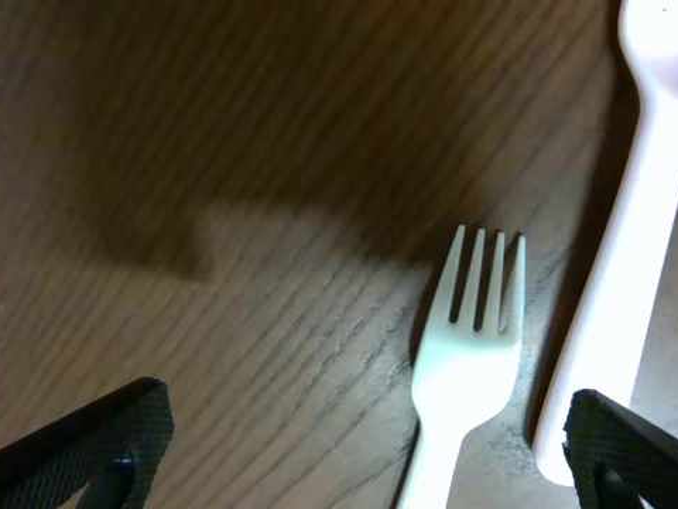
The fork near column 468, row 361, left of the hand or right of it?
Right.
